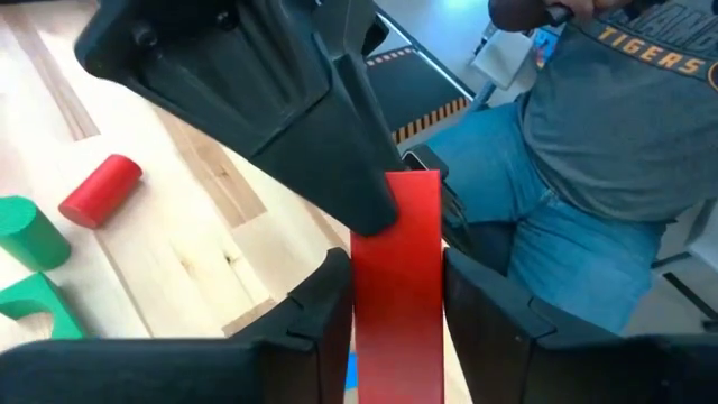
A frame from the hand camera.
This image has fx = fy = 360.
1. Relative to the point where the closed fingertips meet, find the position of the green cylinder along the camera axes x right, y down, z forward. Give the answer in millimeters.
(-231, 5, 133)
